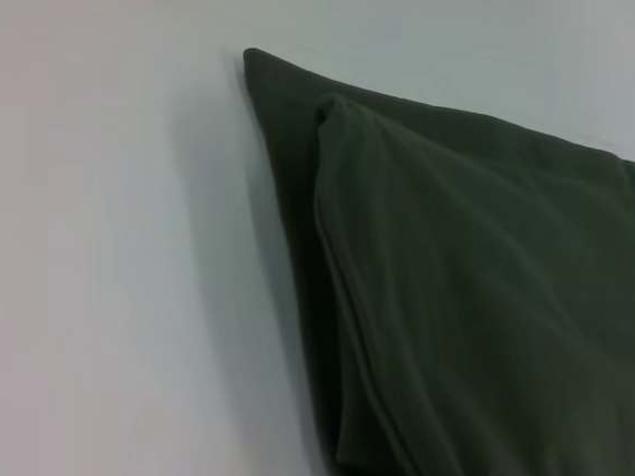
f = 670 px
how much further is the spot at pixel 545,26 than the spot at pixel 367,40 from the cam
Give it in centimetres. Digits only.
12.0
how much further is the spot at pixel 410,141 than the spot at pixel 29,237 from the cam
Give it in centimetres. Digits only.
10.5
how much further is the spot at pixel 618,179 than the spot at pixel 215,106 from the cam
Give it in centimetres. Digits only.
12.4
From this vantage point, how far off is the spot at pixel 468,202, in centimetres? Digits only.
30.4
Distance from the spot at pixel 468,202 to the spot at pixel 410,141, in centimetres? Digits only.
3.8
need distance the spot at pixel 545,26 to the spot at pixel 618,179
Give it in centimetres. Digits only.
13.7
